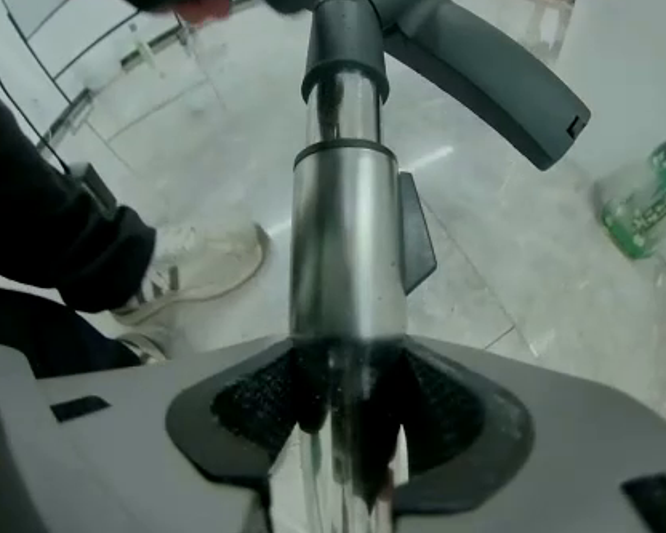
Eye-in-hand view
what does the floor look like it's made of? It looks like glossy stone or ceramic tiles.
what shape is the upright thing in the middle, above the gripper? It's a long, straight cylinder that gets narrower near the top.
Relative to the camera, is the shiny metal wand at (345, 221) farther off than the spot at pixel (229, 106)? no
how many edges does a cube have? A cube has 12 edges.
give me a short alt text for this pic A gripper-mounted camera looks down past an upright tube with a dark handle, with someone's leg and shoe at the left.
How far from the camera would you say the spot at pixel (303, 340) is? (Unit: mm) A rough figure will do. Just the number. 99
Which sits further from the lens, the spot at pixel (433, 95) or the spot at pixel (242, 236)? spot at pixel (433, 95)
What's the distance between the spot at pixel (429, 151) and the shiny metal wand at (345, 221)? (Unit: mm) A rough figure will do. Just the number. 332
